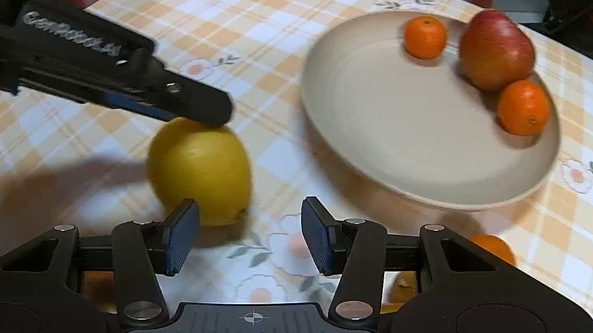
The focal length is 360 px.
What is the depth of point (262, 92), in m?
0.275
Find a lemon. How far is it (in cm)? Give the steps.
Pixel: (194, 161)
Edge pixels: (147, 161), (251, 184)
Apparent size = sqrt((251 - 147)^2 + (184 - 161)^2) = 107 px
True size: about 5.3 cm
Distance from the camera = focal length * true size / apparent size = 360 * 5.3 / 107 = 17.8 cm
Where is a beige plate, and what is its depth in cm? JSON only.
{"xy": [400, 117], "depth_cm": 23.6}
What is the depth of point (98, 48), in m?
0.109
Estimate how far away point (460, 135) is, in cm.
21.8
